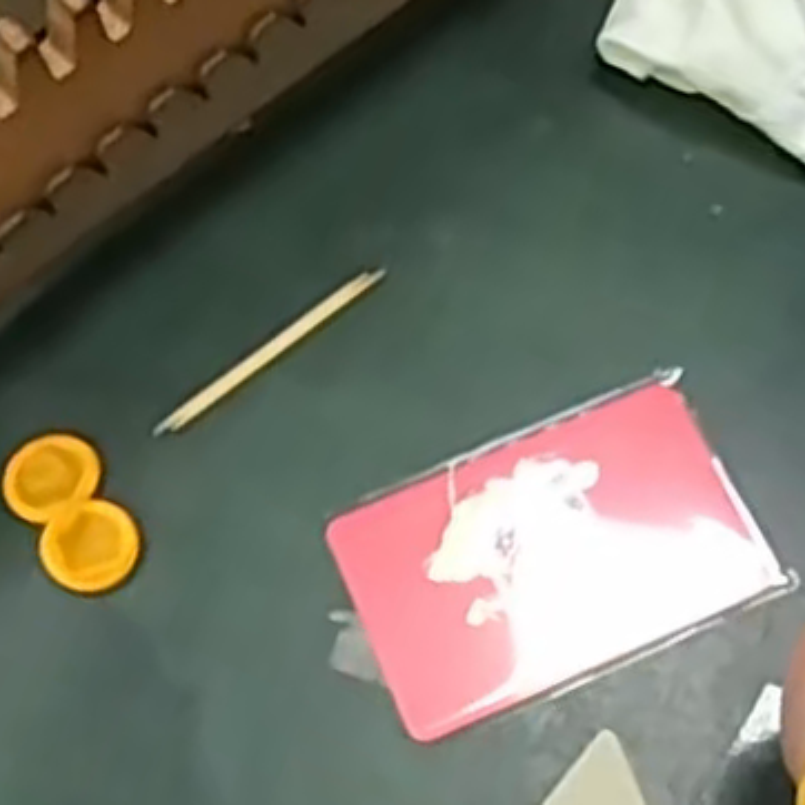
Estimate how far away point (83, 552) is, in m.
0.332
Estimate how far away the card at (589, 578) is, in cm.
33.3
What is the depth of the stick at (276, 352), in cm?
35.4
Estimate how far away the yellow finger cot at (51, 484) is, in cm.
34.1
